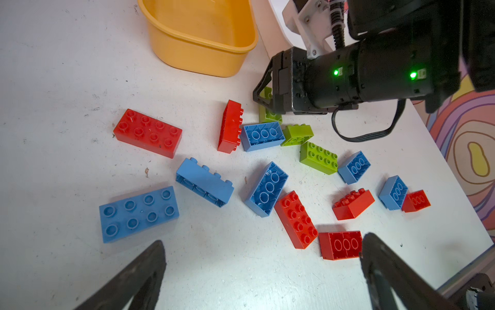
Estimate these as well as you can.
**Is it the blue lego at x=263, y=195 or the yellow tub that's closer to the camera?**
blue lego

**Depth to the blue brick at x=129, y=215, please. In millimetres, please. Just the number.**
165

**Is the red lego at x=140, y=130 small enough across to fit a 20 mm opening? Reply YES or NO.**
NO

**Depth estimate for the red lego at x=140, y=130, please. In millimetres, please. Just the number.**
197

